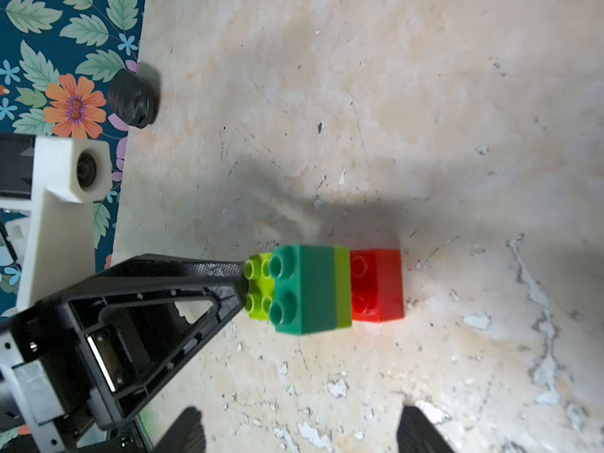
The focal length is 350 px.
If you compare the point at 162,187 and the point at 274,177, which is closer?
the point at 274,177

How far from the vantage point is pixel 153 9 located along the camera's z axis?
1.729 feet

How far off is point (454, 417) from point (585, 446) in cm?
4.3

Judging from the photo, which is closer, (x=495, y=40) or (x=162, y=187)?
(x=495, y=40)

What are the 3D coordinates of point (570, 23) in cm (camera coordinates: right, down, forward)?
(9.6, -6.8, 12.9)

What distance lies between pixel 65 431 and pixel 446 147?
0.202 meters

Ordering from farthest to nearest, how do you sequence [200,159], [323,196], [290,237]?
[200,159]
[290,237]
[323,196]

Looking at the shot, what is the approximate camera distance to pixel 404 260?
171mm

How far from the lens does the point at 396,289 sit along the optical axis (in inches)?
6.56

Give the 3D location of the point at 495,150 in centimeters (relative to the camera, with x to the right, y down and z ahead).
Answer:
(7.8, -2.9, 14.5)

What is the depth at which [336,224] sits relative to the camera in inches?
8.11

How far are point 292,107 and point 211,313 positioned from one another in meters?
0.145

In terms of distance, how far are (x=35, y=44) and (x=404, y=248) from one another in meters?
0.664

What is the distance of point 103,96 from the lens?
61.5cm

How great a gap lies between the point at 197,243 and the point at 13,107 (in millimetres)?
450

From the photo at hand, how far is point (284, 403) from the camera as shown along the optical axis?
0.228 meters

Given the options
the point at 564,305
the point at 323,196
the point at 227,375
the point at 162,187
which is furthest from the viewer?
the point at 162,187

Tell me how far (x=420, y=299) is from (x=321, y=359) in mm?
74

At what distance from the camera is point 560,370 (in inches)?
4.86

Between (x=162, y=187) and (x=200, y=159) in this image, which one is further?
(x=162, y=187)

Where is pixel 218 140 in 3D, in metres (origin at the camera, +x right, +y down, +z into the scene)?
(-0.078, -0.076, 0.328)

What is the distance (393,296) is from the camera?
0.164 m

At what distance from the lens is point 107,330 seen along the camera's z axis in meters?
0.154
